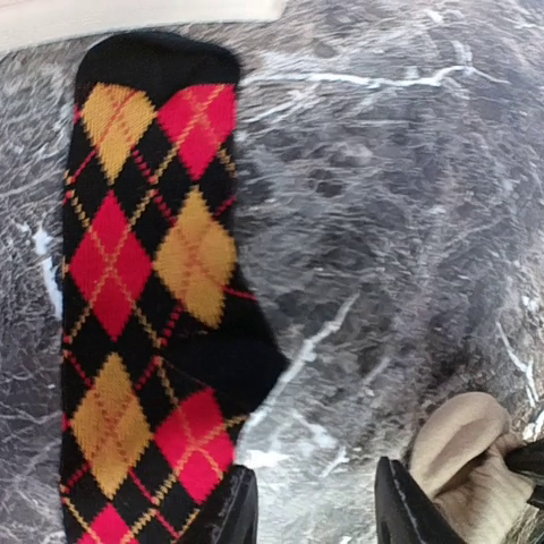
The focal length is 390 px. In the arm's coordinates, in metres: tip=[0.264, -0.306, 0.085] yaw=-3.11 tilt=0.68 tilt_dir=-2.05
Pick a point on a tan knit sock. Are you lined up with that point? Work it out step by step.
Tan knit sock: pixel (465, 441)
Spot straight below the gripper: (255, 425)
Offset right in the picture ≈ 0.106 m
Offset up in the picture ≈ -0.020 m
Picture right, in the arm's axes = (cos(yaw), sin(yaw)) = (cos(-3.11), sin(-3.11)) = (-1.000, -0.032)
Picture up, in the arm's axes = (-sin(yaw), cos(yaw)) = (0.032, -1.000)
Move = offset right × picture right + offset up × picture up = 0.106 × (-1.000, -0.032) + (-0.020) × (0.032, -1.000) = (-0.107, 0.017) m
New position = tip + move = (0.264, -0.306) + (-0.107, 0.017) = (0.157, -0.289) m
Length of the move = √((-0.107)² + 0.017²) = 0.108 m
Lined up (within 0.02 m)? 0.108 ≥ 0.02, so no
